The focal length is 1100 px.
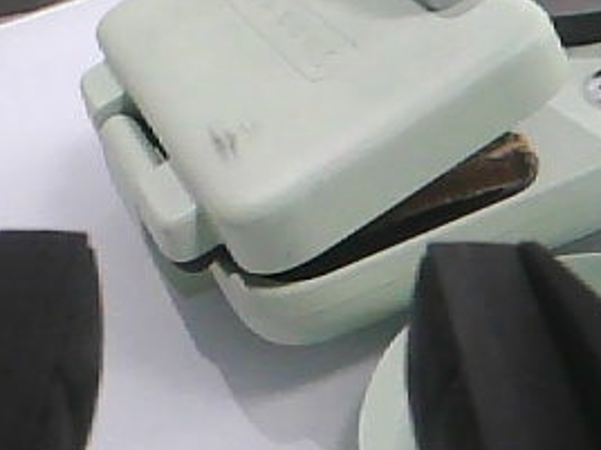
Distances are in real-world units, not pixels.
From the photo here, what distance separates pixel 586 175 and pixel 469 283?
1.260ft

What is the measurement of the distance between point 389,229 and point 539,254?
0.36m

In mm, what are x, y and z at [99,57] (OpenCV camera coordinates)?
(-152, -126, 820)

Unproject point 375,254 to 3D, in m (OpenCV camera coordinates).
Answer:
(0.031, 0.011, 0.459)

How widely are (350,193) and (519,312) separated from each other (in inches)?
13.15

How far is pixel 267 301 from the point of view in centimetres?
45.2

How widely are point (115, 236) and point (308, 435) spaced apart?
199 millimetres

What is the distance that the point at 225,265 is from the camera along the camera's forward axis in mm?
469

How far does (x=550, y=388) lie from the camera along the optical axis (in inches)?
3.78

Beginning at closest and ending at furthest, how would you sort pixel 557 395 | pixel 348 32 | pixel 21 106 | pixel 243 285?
pixel 557 395
pixel 243 285
pixel 348 32
pixel 21 106

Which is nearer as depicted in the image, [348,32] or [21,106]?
[348,32]

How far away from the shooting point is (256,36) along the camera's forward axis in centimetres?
52.2

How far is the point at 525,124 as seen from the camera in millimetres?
515

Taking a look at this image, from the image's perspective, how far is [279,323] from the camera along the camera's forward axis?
45.9cm

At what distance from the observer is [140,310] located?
555mm

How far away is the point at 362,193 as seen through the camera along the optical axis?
440 millimetres

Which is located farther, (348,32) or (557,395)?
(348,32)

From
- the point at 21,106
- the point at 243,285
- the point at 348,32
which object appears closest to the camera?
the point at 243,285

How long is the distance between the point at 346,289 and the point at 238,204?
5.8 centimetres

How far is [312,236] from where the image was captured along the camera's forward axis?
43.8 centimetres

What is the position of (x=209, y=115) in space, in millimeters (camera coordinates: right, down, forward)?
(-41, -49, 489)

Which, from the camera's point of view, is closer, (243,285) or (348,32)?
(243,285)

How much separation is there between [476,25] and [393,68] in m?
0.04
